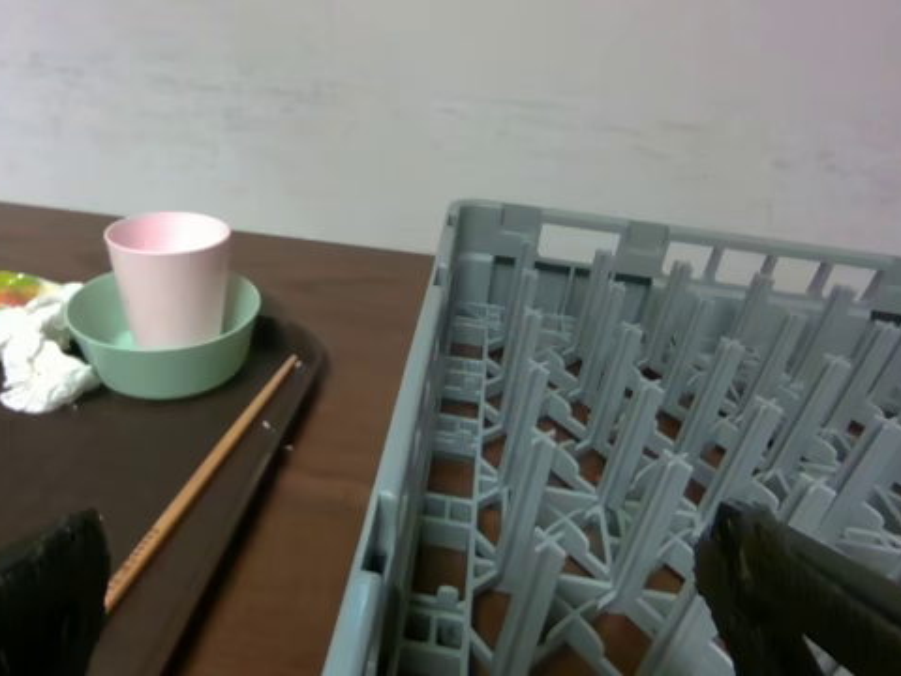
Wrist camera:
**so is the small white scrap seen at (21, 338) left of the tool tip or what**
Yes

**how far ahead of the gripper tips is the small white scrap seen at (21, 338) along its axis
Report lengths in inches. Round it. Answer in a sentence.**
For the fingertips to be even with the small white scrap seen at (21, 338), the arm must advance 10 in.

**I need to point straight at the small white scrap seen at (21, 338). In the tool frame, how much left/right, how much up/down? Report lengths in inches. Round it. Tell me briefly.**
The gripper should go 9 in left and 3 in down.

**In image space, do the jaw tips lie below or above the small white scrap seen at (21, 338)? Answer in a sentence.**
The jaw tips appear below the small white scrap seen at (21, 338) in the picture.

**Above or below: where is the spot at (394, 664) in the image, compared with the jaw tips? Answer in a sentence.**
The spot at (394, 664) appears below the jaw tips in the image.

